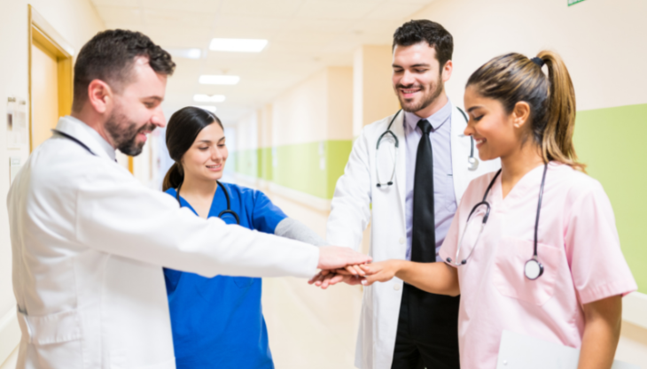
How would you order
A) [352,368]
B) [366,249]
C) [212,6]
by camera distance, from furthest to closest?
1. [366,249]
2. [212,6]
3. [352,368]

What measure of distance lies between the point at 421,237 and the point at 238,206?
0.65 m

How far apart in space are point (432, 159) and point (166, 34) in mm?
4243

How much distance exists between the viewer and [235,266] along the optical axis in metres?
1.09

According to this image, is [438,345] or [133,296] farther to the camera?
[438,345]

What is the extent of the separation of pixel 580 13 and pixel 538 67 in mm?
1603

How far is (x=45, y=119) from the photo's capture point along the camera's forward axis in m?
3.19

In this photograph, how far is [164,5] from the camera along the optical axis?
4.10m

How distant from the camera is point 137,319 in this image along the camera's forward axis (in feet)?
3.49

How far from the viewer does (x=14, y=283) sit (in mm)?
1105

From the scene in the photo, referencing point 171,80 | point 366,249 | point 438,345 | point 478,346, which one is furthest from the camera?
point 171,80

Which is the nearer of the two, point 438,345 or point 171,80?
point 438,345

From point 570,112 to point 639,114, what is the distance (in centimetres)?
126

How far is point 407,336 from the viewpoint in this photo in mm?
1699

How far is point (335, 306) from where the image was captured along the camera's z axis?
14.9 feet

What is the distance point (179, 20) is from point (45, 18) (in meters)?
1.98

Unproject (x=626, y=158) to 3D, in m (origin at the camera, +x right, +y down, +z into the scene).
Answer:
(1.40, -0.12, 2.22)

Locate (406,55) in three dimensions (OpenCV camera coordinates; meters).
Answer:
(0.30, -0.47, 1.74)

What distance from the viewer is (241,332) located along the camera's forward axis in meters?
1.49

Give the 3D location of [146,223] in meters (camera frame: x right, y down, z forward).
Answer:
(-0.37, 0.08, 1.00)

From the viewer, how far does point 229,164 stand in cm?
2327

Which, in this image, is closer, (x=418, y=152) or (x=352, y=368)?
(x=418, y=152)

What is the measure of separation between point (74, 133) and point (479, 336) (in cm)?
107
